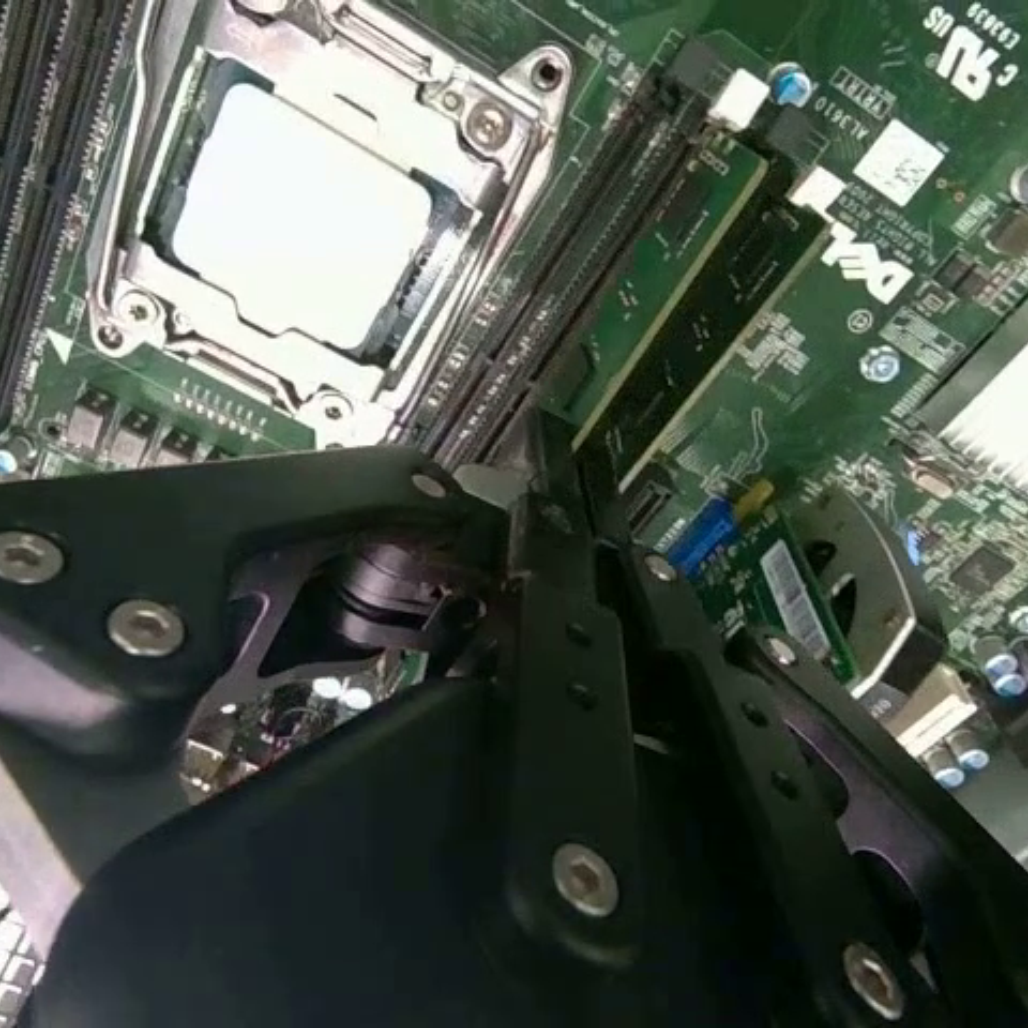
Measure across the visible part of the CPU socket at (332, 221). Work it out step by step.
Real span ≈ 7.8 cm
Endpoints: (115, 171), (499, 260)
Apparent span = sqrt((499 - 115)^2 + (260 - 171)^2) = 394 px
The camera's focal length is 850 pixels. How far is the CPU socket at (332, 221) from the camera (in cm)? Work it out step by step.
Depth = focal length * real span / apparent span = 850 * 7.8 / 394 = 16.8 cm
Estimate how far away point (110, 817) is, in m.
0.07
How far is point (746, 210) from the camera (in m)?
0.16
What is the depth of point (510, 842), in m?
0.06
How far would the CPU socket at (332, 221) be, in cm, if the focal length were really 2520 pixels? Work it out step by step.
Depth = focal length * real span / apparent span = 2520 * 7.8 / 394 = 49.9 cm
